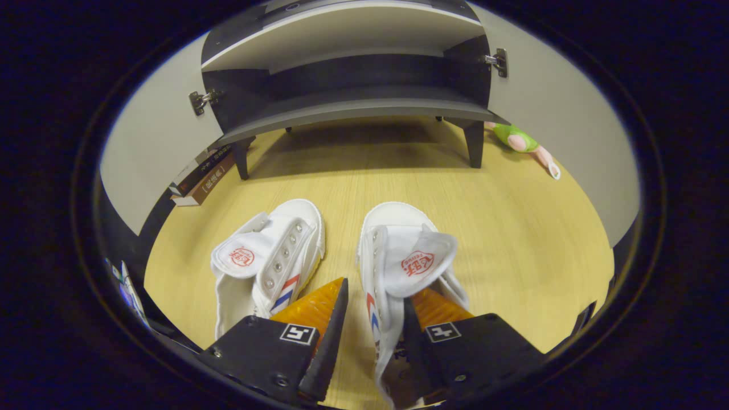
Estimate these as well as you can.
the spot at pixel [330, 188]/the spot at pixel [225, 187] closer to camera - the spot at pixel [330, 188]
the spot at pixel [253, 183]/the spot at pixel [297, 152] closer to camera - the spot at pixel [253, 183]
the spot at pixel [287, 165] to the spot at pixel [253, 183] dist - 8.4 cm
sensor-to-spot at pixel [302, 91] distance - 38.3 cm
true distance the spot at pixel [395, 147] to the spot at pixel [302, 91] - 33.2 cm
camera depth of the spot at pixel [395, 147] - 34.3 cm
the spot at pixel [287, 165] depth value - 34.3 cm
